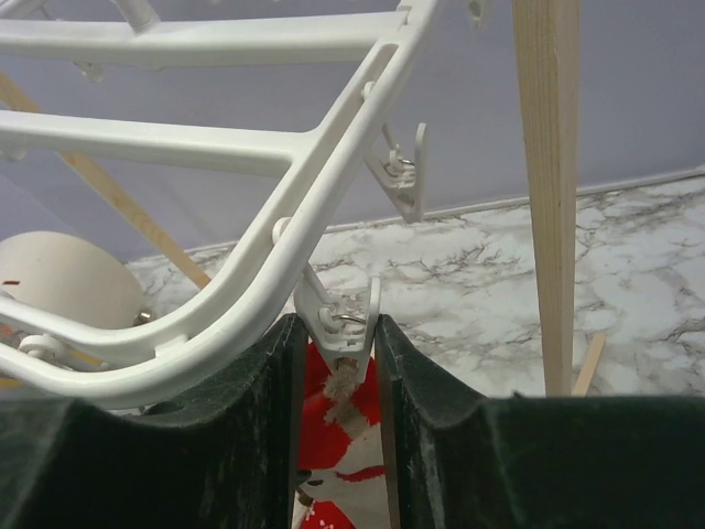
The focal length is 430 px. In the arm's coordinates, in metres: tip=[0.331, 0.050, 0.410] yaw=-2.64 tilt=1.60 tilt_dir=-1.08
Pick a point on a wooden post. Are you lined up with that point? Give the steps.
Wooden post: at (546, 24)
Going straight down, the gripper lands at: (338, 324)
Offset right in the image ≈ 0.083 m
Offset up in the image ≈ 0.040 m
Image right, in the arm's axes = (cos(yaw), sin(yaw)) = (cos(-2.64), sin(-2.64)) = (-0.877, -0.481)
Image up, in the arm's axes = (-sin(yaw), cos(yaw)) = (0.481, -0.877)
Move = offset right × image right + offset up × image up = 0.083 × (-0.877, -0.481) + 0.040 × (0.481, -0.877) = (-0.054, -0.075) m
Target = tip + move = (0.331, 0.050) + (-0.054, -0.075) = (0.277, -0.025) m
Length of the move = √((-0.054)² + (-0.075)²) = 0.092 m
Lined up (within 0.02 m)? 0.092 ≥ 0.02, so no
